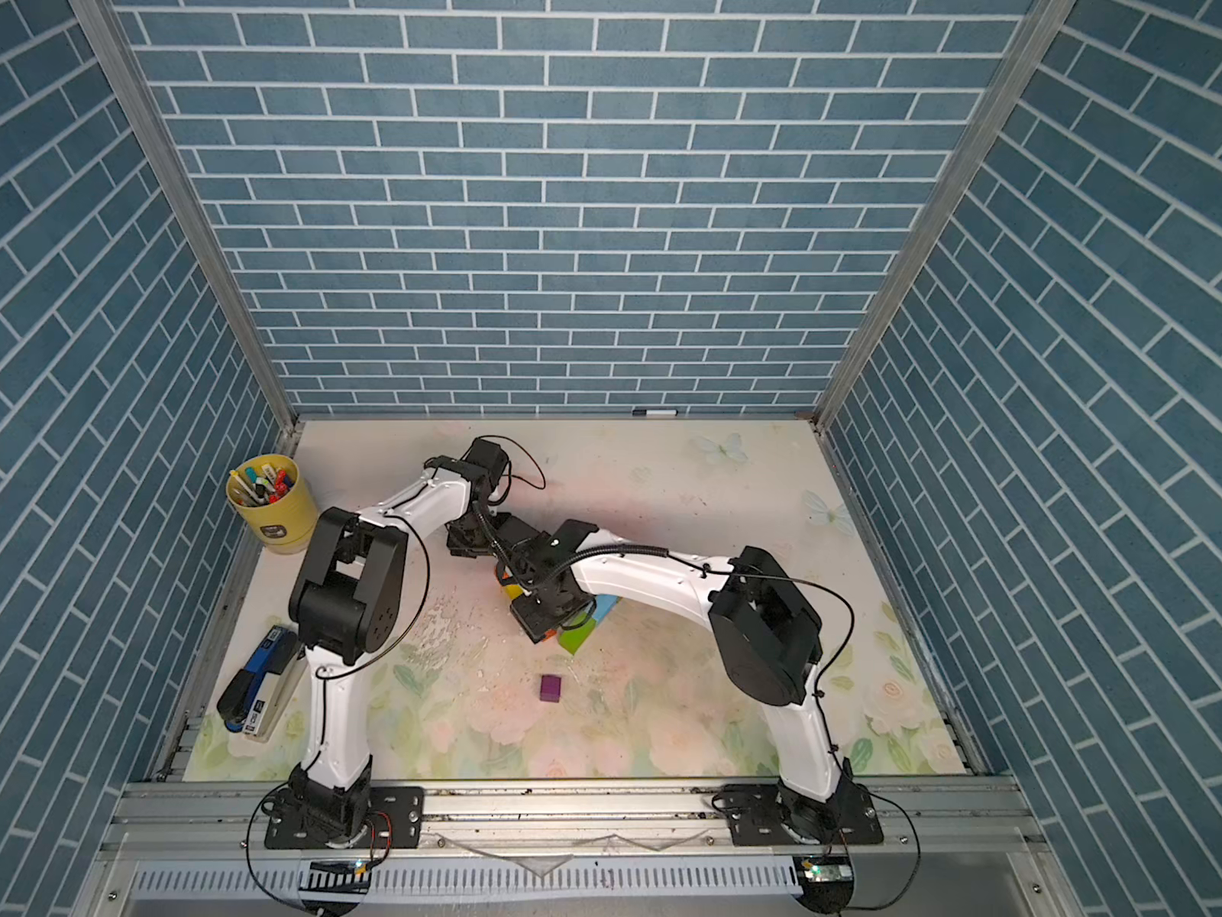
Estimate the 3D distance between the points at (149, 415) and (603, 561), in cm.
69.8
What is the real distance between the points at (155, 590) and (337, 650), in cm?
45.2
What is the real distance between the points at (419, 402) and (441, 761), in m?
0.730
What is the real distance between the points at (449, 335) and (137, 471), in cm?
57.0
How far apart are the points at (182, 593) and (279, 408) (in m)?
0.462
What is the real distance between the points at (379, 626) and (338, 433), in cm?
75.0
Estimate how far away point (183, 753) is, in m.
0.830
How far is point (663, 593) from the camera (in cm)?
57.1
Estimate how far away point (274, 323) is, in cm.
108.6
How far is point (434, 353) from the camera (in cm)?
114.6
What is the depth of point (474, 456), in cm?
84.1
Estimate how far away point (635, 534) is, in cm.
105.0
